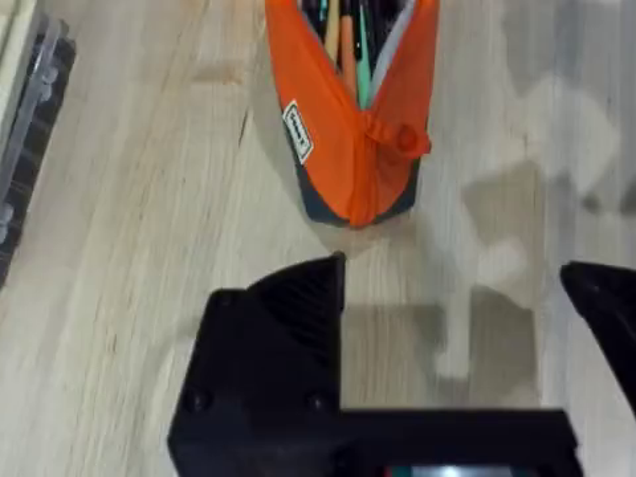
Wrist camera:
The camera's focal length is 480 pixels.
What's the camera depth reading for the point at 127,198? -> about 354 millimeters
In the actual world, the point at 553,298 is how far from the point at 167,89? -> about 322 millimeters
What's the camera depth reading for the point at 459,301? -> about 328 millimeters
In the actual world, the point at 236,134 is how far from the point at 151,208? -> about 82 millimeters
If I'm looking through this camera, how far away is the point at 595,395? -> about 309 millimeters
The point at 236,134: more than 500 millimeters from the lens or not? Yes or no? -> no
depth from camera for the point at 151,208 -> about 352 millimeters
From the camera, how far is the point at 167,89? -> about 376 millimeters
